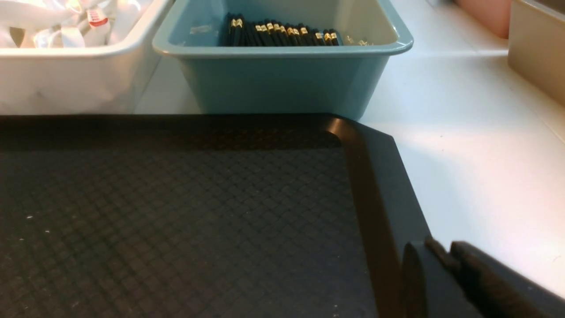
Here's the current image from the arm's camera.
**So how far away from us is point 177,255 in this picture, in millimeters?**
It's roughly 280 mm from the lens.

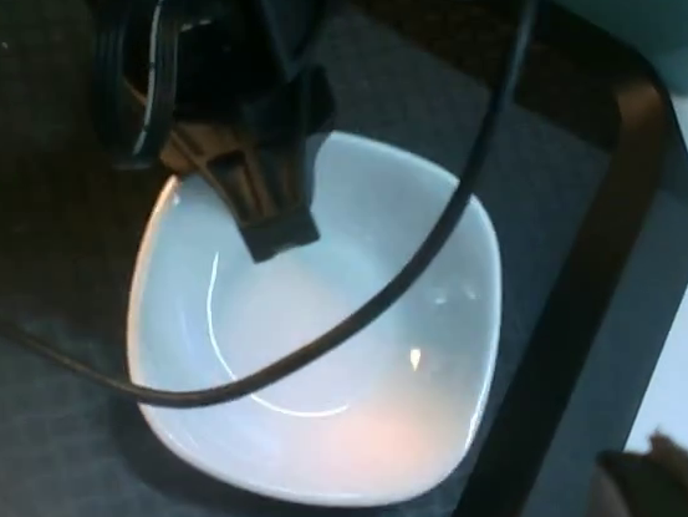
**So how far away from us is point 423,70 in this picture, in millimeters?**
It's roughly 481 mm from the lens.

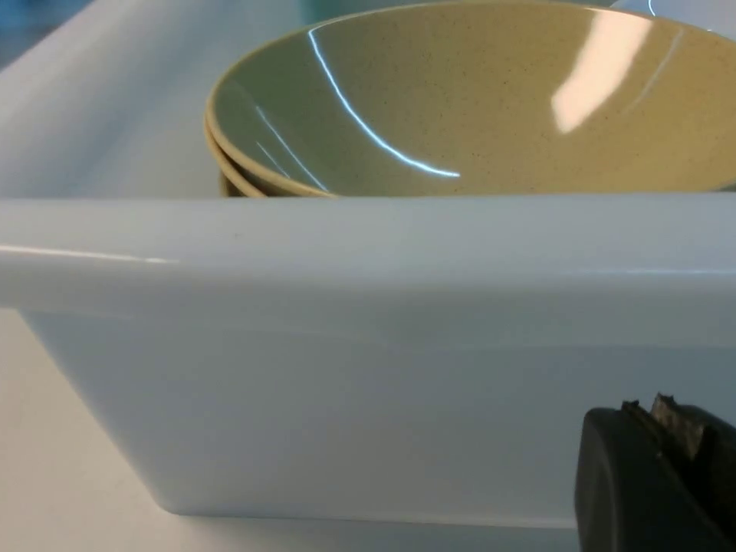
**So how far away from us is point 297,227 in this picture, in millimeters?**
It's roughly 142 mm from the lens.

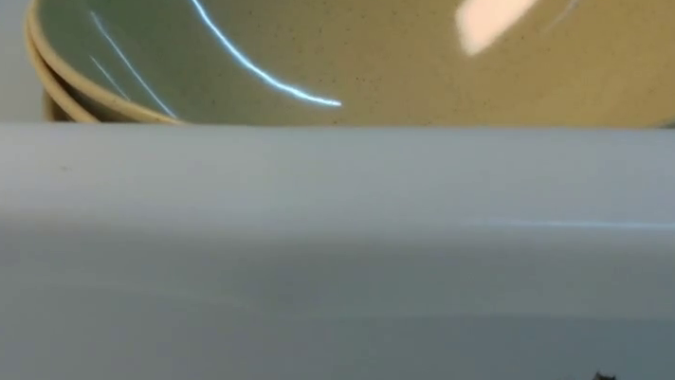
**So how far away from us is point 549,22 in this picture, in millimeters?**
It's roughly 346 mm from the lens.

